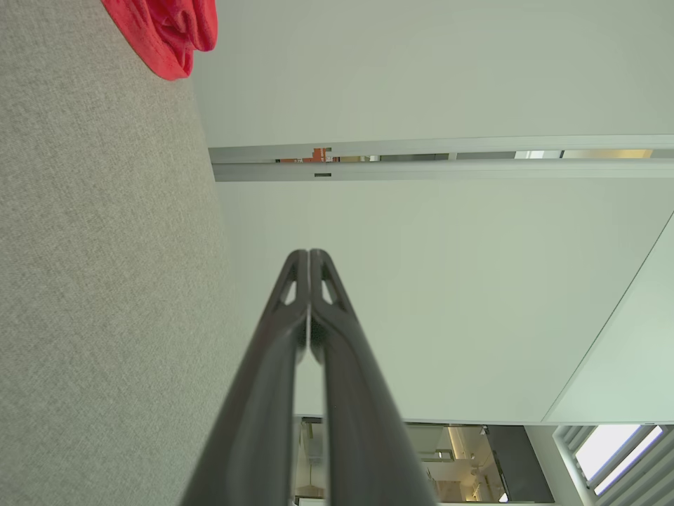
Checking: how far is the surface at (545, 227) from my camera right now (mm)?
774

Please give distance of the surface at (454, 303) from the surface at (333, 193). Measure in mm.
432

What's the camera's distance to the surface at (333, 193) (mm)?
729

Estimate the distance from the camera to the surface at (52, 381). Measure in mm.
155

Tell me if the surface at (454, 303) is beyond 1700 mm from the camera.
No.

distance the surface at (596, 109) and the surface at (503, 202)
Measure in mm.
222

